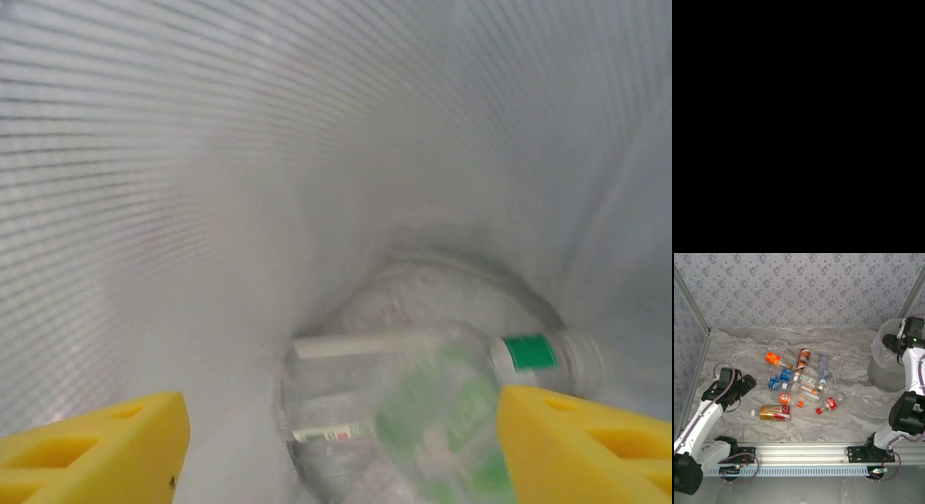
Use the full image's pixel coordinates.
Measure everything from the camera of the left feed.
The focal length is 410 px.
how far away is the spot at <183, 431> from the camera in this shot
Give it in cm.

Depth: 9.2 cm.

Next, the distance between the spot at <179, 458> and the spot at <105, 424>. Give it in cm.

That's roughly 2.3 cm.

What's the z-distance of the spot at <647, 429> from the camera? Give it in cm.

6.9 cm.

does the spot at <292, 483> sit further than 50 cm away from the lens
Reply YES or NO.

NO

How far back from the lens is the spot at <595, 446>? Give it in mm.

Looks like 63 mm.

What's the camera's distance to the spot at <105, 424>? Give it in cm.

About 7.3 cm.

